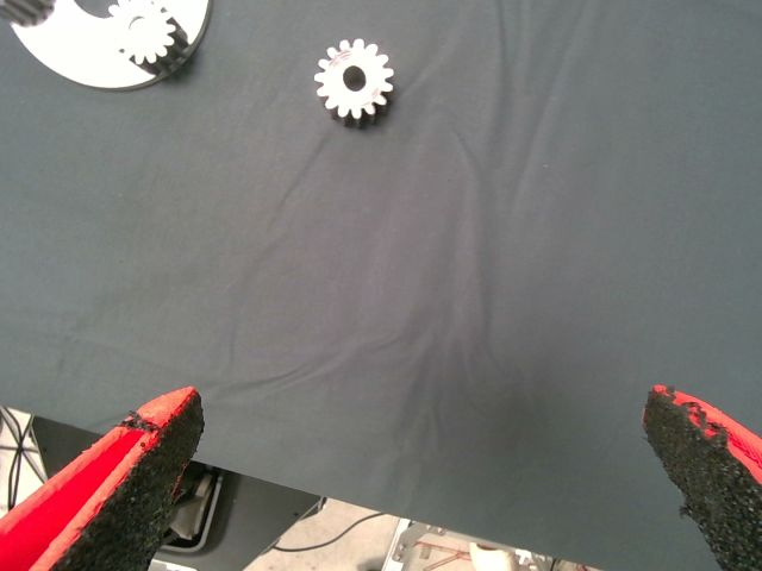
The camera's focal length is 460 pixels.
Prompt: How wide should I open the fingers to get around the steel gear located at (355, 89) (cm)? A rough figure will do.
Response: ~6 cm

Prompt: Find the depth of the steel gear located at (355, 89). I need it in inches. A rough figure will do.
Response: ~12 in

